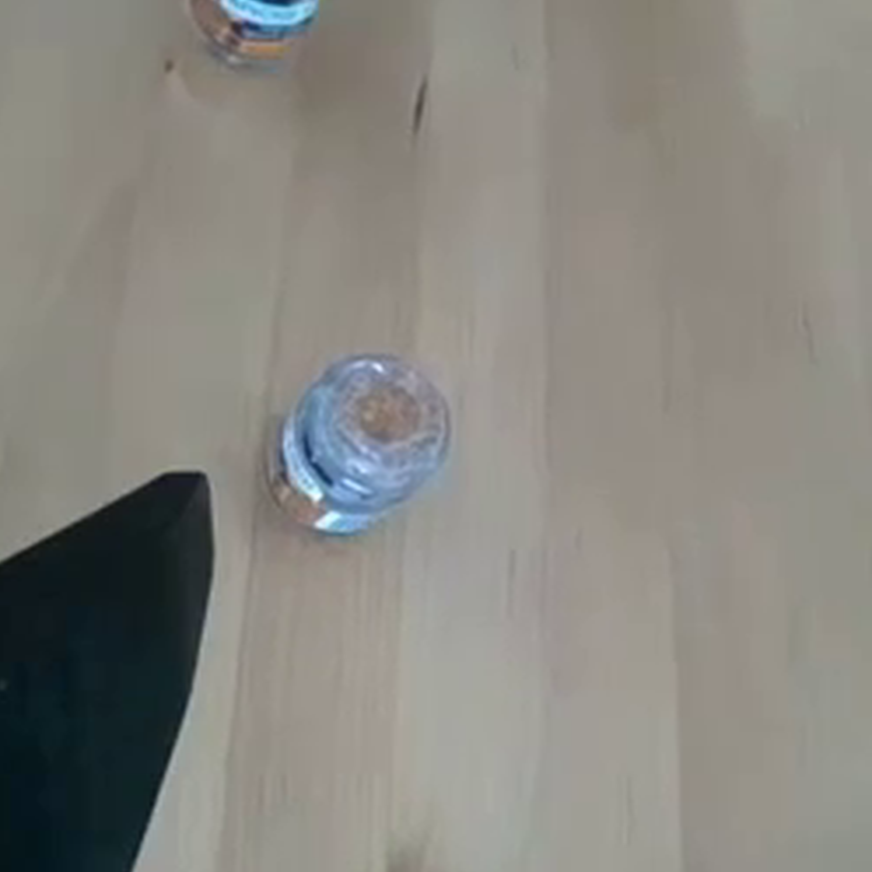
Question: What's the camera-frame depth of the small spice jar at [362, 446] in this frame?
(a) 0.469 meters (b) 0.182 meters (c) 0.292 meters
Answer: c

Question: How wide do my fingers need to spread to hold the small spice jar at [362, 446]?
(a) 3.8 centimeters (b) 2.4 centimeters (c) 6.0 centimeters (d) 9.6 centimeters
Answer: a

